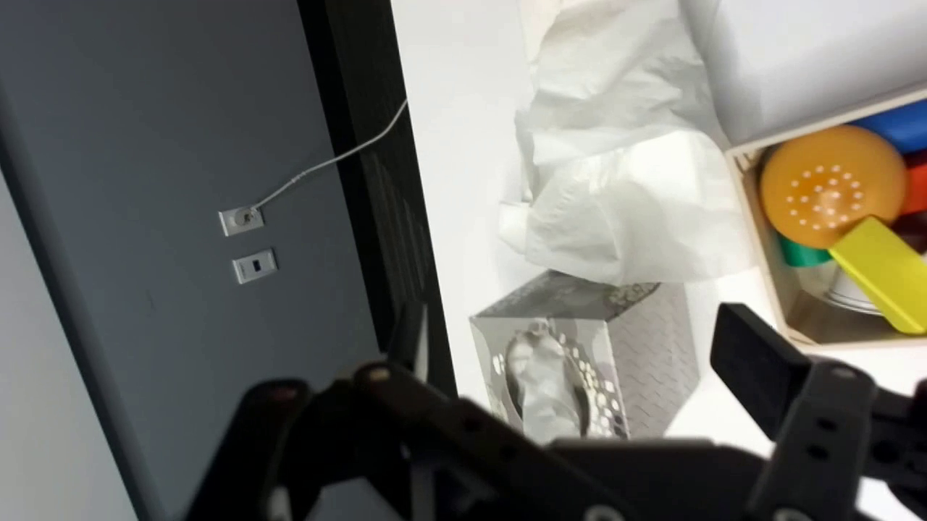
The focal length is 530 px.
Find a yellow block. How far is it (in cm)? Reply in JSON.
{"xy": [880, 261], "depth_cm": 27.7}
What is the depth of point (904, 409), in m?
0.111
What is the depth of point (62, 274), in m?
1.210
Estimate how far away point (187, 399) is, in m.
1.406
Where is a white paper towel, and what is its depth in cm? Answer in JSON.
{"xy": [632, 219], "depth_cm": 36.0}
